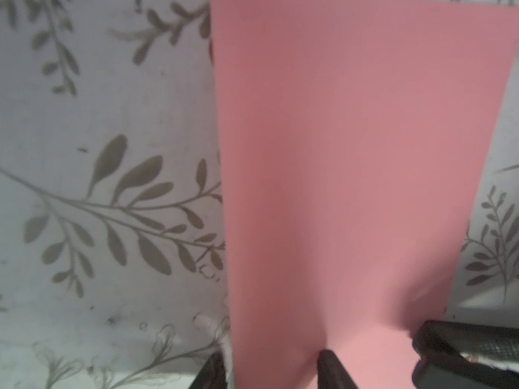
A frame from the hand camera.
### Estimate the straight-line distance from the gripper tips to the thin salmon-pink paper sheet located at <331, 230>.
~2.1 in.

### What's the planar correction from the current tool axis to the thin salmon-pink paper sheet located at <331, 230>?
Right 0.8 in and up 1.9 in.

